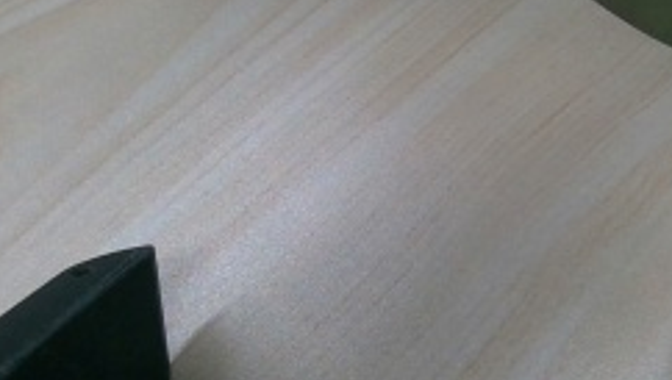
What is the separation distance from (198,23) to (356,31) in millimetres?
35

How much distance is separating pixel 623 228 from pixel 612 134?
0.021 metres

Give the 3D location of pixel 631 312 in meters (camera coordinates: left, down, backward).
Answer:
(-0.050, 0.021, -0.096)

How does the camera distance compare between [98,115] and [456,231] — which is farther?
[98,115]

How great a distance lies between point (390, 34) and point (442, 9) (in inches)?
0.54

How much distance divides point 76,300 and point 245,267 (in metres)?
0.040

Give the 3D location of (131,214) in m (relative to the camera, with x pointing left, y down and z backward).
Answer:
(0.037, 0.005, -0.115)

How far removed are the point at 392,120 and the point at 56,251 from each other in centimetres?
6.6

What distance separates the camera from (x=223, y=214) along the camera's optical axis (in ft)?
0.372

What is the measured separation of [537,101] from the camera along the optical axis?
120mm

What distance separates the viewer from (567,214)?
106 millimetres

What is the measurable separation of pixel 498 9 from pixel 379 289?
0.231 feet

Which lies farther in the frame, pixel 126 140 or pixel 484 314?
pixel 126 140

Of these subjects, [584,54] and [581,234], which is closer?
[581,234]

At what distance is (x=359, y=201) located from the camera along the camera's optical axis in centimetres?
11.2

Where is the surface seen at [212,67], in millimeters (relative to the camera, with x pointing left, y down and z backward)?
(25, -25, -131)

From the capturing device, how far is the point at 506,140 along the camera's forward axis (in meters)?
0.115

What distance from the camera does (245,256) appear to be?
109 mm

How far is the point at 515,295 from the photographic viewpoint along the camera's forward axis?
0.100 m

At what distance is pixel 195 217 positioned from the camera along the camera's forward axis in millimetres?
113

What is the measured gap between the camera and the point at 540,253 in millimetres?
103
